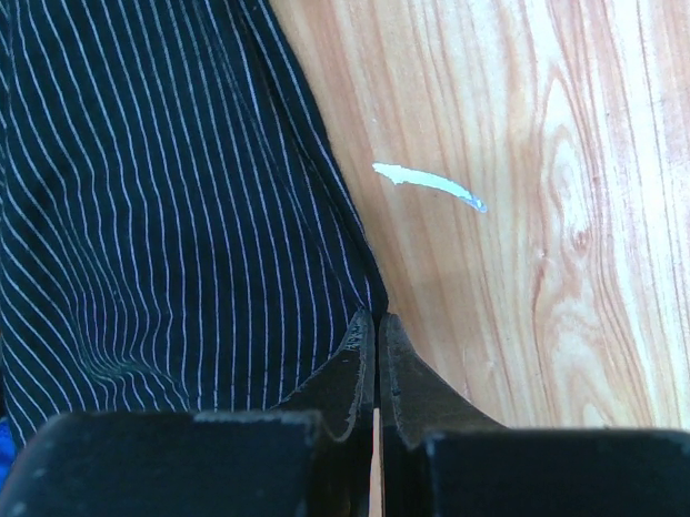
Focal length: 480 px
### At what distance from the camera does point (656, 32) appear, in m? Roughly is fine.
0.11 m

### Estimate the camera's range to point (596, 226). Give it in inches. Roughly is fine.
5 in

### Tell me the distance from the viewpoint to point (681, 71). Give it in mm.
108 mm

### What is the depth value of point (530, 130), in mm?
123 mm

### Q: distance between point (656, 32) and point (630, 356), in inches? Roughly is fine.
3 in

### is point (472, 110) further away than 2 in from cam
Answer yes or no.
yes

